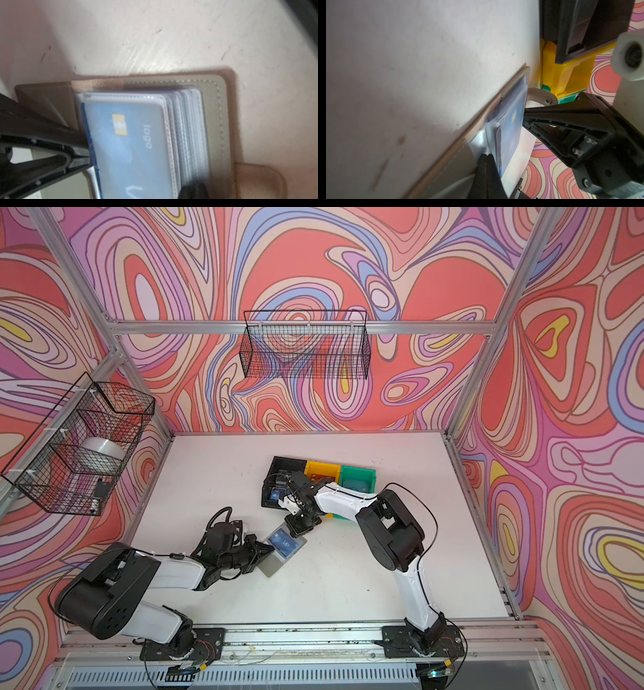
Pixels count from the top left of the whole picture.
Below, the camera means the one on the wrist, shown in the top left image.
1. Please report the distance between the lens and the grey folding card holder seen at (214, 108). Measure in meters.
Approximately 0.083m.
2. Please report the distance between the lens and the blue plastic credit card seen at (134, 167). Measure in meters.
Approximately 0.112m.
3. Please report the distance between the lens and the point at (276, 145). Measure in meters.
Approximately 0.074m.
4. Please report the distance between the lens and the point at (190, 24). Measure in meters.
Approximately 0.079m.
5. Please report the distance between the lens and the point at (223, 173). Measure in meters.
Approximately 0.089m.
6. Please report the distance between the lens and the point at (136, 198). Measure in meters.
Approximately 0.118m.
